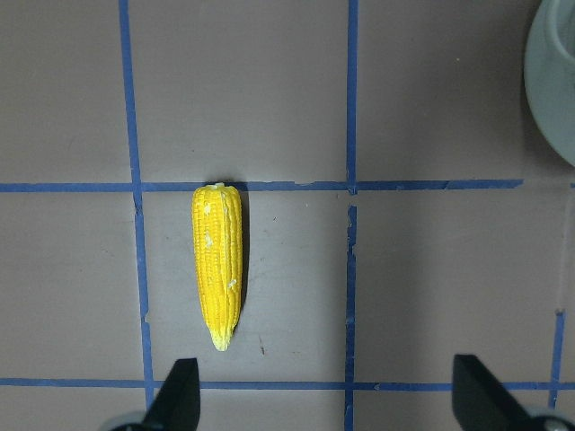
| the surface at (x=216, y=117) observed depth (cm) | 45.0 |
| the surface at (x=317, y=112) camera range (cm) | 44.5 |
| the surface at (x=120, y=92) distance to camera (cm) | 44.8 |
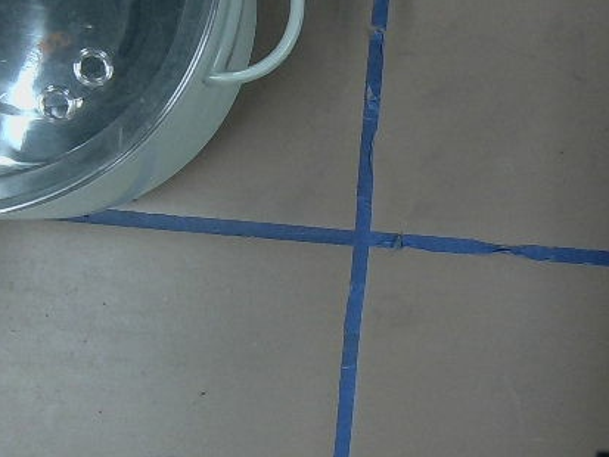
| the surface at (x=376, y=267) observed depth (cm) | 43.9 |
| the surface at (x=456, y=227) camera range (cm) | 43.6 |
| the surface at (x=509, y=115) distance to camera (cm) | 43.0 |
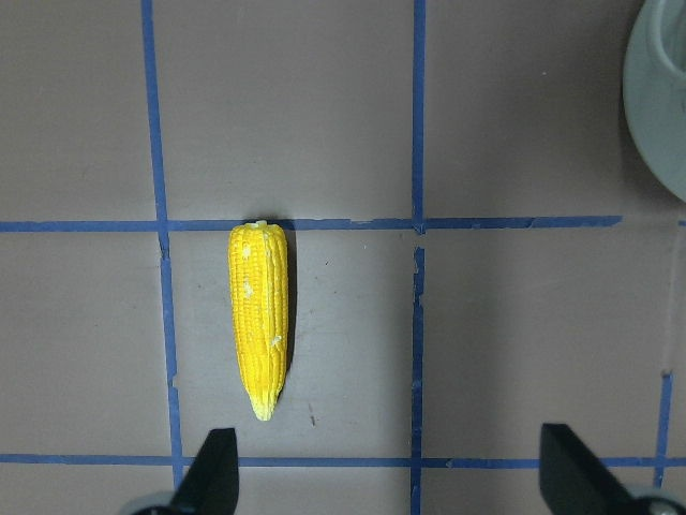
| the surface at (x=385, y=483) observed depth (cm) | 50.1 |
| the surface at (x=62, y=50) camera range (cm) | 44.3 |
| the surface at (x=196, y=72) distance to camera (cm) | 44.3 |
